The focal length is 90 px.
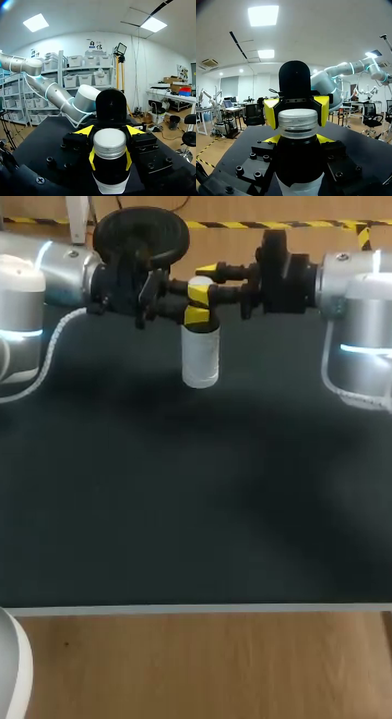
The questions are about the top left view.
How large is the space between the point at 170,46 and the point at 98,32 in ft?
9.472

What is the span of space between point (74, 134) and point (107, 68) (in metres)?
1.905

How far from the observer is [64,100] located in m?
0.379

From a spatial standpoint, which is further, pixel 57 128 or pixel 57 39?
pixel 57 39

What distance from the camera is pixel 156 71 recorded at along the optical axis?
229.3cm

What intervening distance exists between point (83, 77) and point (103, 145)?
168.9cm

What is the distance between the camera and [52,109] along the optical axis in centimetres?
173.0

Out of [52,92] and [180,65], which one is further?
[180,65]

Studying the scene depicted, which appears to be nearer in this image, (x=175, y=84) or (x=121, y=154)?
(x=121, y=154)

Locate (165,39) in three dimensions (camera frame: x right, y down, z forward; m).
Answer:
(2.235, -2.055, 1.766)

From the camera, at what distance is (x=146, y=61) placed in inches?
87.65

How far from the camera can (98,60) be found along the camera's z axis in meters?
1.766

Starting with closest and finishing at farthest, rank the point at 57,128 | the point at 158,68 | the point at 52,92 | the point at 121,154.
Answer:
1. the point at 121,154
2. the point at 52,92
3. the point at 57,128
4. the point at 158,68

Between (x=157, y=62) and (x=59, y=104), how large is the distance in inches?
124.14

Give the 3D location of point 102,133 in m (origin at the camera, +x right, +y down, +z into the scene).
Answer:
(0.004, 0.042, 0.095)

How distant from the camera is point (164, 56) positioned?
2.221 metres

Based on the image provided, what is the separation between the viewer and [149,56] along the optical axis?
2.201 meters

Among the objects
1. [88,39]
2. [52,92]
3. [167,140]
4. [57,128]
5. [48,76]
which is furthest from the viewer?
[88,39]

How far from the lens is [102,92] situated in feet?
0.597

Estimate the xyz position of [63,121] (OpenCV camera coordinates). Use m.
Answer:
(-0.254, 0.166, 0.566)

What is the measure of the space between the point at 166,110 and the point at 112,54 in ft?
7.837

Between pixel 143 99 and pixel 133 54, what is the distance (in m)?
1.434

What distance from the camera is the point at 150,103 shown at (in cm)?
140.0
